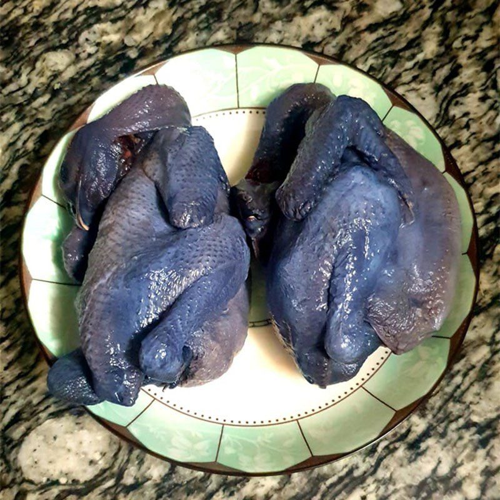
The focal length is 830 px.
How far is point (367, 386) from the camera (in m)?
0.56
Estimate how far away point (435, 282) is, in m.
0.50
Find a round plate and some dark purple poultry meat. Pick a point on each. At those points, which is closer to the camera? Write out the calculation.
Round plate: pixel (262, 370), depth ≈ 56.9 cm
Dark purple poultry meat: pixel (155, 267), depth ≈ 47.3 cm
Depths: 47.3 < 56.9
Answer: dark purple poultry meat
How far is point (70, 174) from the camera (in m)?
0.53
